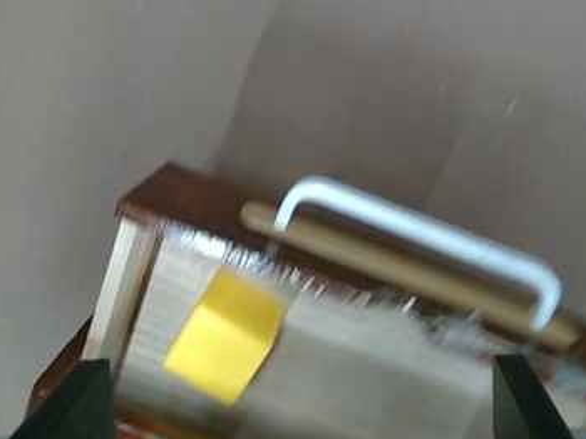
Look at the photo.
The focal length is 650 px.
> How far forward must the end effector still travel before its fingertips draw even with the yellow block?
About 20.5cm
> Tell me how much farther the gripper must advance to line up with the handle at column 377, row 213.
About 21.2cm
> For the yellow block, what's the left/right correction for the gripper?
Left 5.8cm
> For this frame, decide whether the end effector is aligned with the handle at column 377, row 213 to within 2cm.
No
